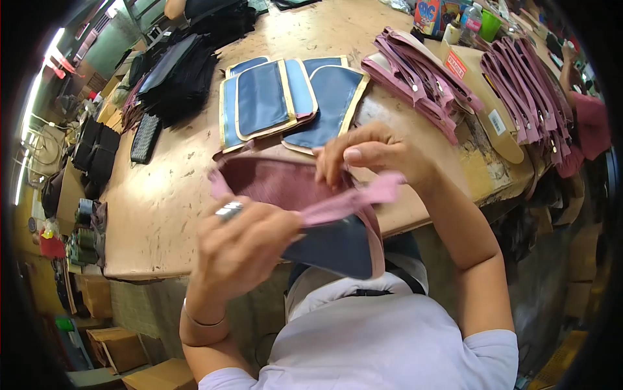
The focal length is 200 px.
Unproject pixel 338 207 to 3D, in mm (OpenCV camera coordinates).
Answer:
(16, 7, 143)

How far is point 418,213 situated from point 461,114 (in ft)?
0.763

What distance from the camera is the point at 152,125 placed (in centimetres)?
41.3

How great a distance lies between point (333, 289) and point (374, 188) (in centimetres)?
24.4

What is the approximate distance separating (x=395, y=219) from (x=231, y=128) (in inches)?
13.95

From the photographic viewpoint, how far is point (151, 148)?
16.11 inches

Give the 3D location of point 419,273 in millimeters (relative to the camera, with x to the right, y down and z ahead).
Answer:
(232, 170, 379)

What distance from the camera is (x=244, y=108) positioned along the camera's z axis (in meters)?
0.370

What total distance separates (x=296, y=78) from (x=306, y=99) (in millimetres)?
72

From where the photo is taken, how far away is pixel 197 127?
1.331ft

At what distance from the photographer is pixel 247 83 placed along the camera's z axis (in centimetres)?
39.1

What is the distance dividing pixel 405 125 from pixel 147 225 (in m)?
0.631

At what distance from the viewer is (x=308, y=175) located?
22.0 centimetres

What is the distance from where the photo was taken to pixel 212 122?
0.402 metres

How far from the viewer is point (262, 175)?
0.737 feet

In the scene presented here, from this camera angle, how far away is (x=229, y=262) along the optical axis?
4.34 inches

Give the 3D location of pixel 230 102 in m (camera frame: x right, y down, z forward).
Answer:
(-0.191, -0.212, 0.382)
